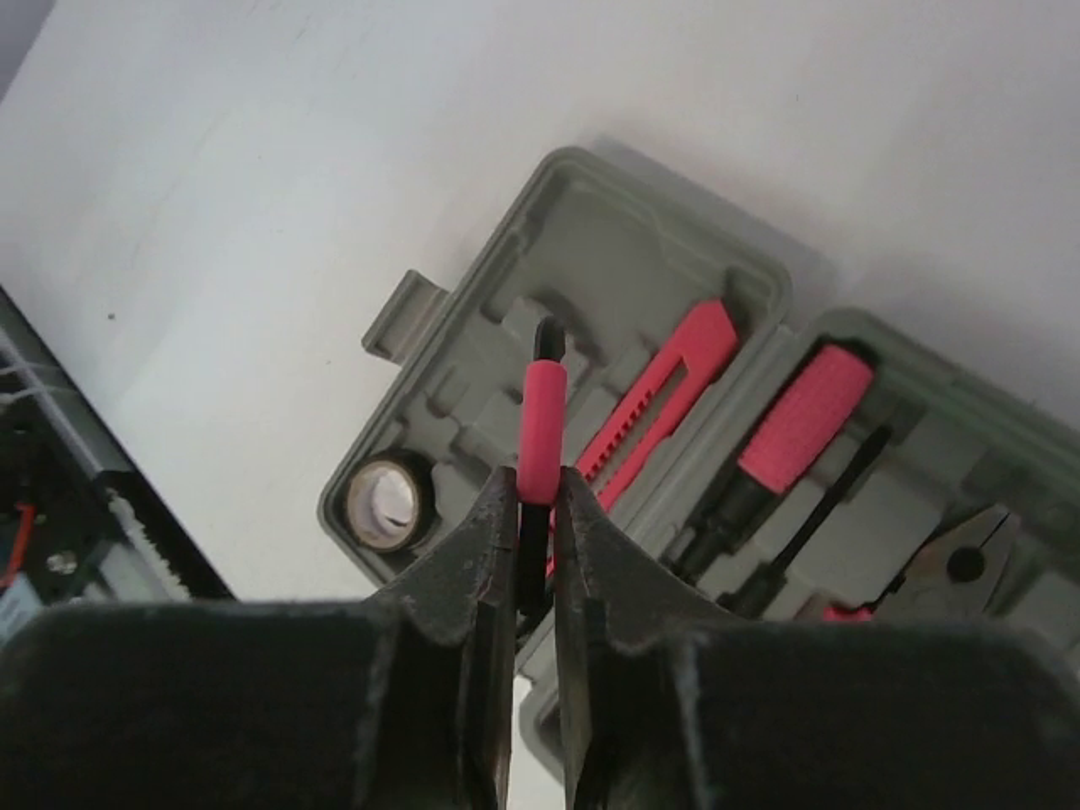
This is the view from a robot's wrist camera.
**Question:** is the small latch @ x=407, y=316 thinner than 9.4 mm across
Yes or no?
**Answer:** No.

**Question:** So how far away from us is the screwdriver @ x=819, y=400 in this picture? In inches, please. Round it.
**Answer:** About 9 in.

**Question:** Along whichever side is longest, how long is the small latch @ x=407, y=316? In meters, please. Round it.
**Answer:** About 0.04 m.

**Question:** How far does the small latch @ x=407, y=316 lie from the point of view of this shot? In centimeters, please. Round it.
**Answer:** About 29 cm.

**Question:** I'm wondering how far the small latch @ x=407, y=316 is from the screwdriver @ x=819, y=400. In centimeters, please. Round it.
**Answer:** About 17 cm.

